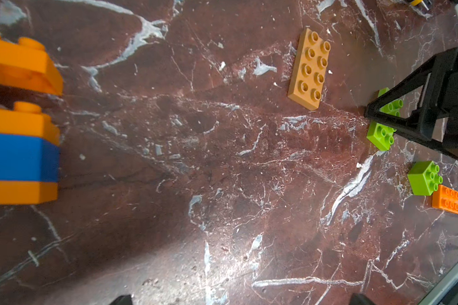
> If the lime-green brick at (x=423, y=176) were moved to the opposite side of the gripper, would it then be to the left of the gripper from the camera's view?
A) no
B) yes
B)
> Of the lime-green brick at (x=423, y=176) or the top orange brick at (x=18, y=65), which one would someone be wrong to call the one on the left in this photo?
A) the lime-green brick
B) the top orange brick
A)
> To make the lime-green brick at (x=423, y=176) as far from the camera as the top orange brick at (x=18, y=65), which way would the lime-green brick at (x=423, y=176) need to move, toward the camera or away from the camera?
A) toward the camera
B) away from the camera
A)
